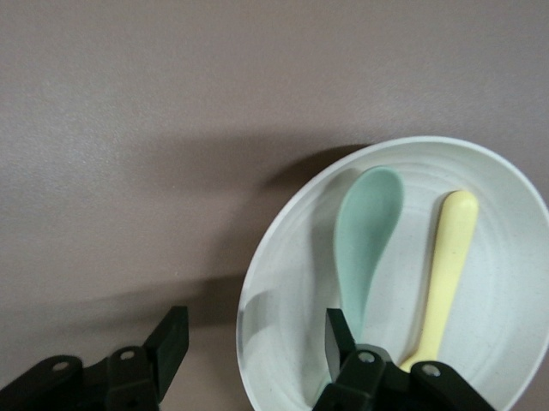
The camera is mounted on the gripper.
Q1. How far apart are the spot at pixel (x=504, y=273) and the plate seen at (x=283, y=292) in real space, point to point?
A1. 14.8 cm

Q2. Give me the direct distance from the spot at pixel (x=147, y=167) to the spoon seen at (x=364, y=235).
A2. 11.8 cm

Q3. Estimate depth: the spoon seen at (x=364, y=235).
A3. 17.9 cm

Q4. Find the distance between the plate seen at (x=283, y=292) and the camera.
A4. 18.9 cm

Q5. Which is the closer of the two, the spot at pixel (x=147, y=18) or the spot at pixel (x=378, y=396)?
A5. the spot at pixel (x=378, y=396)

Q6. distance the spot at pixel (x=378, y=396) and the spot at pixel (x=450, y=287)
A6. 12.8 cm

